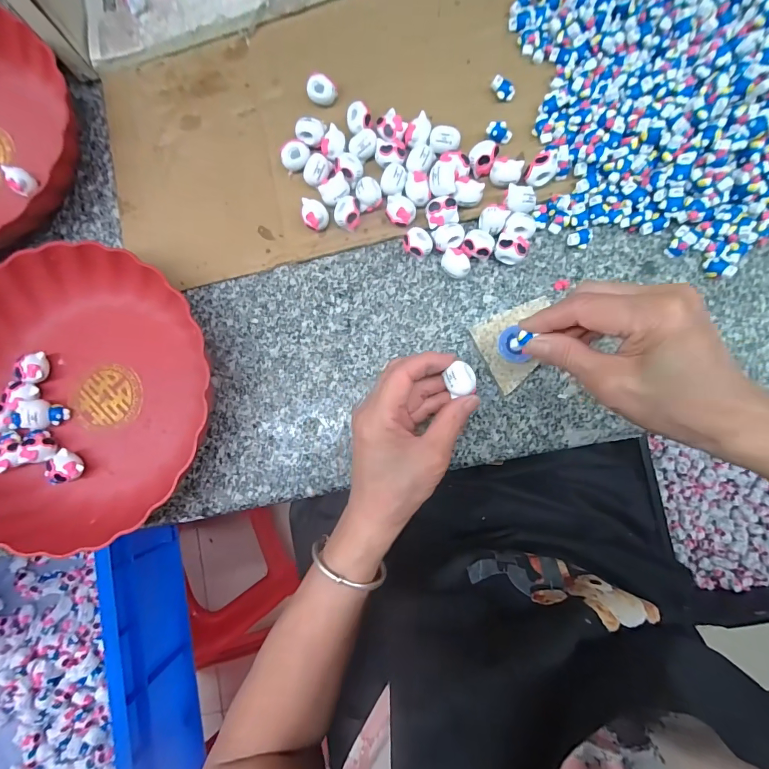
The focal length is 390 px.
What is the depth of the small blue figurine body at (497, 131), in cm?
33.6
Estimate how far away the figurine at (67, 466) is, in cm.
33.9
